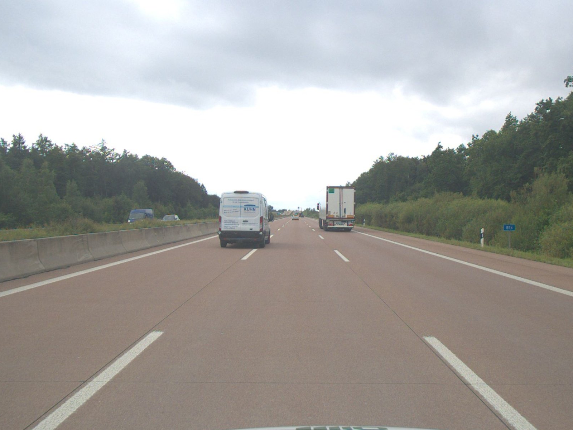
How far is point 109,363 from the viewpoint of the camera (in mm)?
5901

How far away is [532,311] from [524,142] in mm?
70561

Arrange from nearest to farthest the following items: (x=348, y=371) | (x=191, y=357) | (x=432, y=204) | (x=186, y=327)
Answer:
(x=348, y=371), (x=191, y=357), (x=186, y=327), (x=432, y=204)

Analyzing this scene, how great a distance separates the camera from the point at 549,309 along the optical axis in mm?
9437

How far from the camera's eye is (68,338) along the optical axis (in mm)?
7146

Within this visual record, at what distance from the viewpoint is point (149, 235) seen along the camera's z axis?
2600 cm

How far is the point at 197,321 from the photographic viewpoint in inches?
325

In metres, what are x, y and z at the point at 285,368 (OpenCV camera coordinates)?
(0.00, 1.47, 5.84)

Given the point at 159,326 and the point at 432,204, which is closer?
the point at 159,326

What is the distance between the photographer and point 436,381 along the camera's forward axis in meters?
5.32

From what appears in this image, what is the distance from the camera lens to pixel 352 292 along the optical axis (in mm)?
11298

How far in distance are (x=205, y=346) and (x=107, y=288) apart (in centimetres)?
577

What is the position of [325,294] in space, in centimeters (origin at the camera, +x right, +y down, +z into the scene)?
(74, 144, 1103)

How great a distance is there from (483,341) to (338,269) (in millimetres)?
9137

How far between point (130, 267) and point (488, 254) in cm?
1401

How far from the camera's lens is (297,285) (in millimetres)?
12394

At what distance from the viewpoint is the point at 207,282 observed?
12843mm

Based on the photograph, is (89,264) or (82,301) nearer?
(82,301)

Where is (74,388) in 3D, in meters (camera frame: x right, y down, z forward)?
(-1.84, 1.44, 5.13)

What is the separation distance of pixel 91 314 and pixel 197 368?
3.74 metres

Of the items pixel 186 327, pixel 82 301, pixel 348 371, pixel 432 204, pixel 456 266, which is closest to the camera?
pixel 348 371

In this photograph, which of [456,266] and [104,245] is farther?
[104,245]

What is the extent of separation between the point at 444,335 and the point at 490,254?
1651 cm
